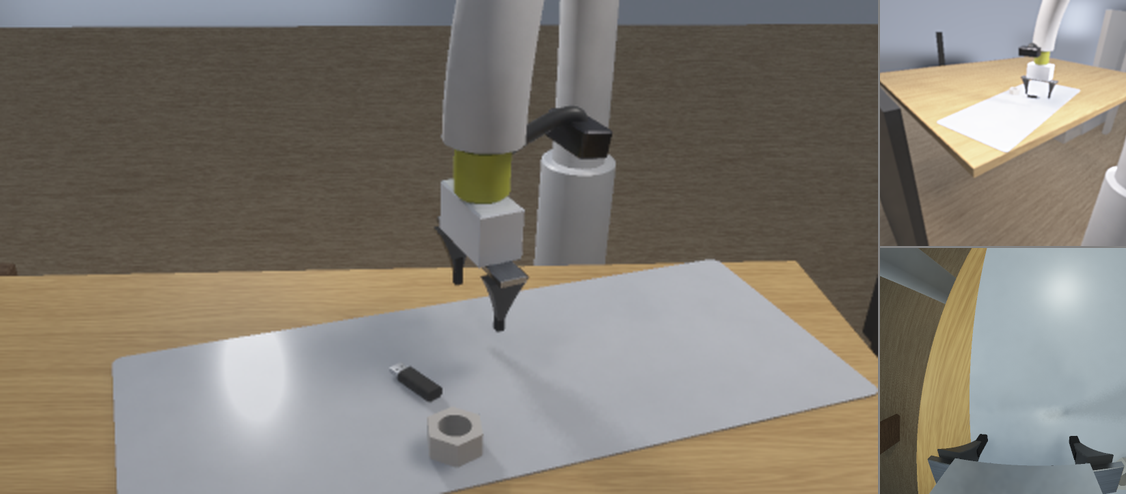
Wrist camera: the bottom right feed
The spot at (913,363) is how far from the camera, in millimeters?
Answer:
The camera is 1209 mm from the spot at (913,363).
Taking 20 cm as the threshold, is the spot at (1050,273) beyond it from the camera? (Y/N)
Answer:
N.
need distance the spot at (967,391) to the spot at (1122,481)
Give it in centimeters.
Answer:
They're about 22.4 cm apart.
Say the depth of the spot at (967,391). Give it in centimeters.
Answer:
The depth is 19.0 cm.
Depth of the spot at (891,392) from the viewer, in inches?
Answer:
Close to 51.5 in.
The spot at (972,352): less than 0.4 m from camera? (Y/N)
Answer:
Y.
